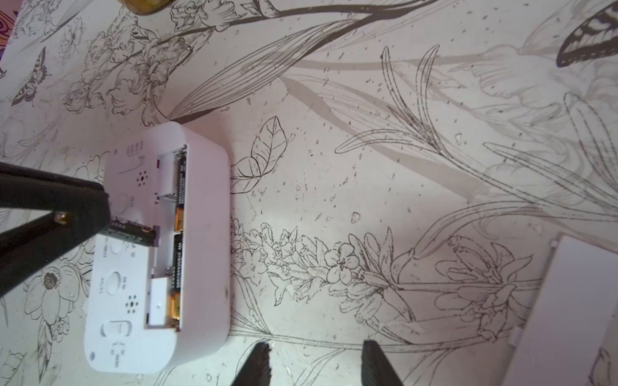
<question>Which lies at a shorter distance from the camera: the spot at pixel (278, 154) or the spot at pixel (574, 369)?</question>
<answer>the spot at pixel (574, 369)</answer>
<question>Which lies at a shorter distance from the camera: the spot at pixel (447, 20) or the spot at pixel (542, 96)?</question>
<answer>the spot at pixel (542, 96)</answer>
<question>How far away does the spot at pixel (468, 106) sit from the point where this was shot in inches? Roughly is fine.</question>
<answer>around 6 inches</answer>
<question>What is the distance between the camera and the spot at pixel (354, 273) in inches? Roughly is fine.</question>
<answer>around 6 inches</answer>
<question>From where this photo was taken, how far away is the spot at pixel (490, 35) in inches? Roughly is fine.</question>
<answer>around 6 inches</answer>
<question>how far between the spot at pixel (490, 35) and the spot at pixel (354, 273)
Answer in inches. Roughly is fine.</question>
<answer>around 6 inches</answer>
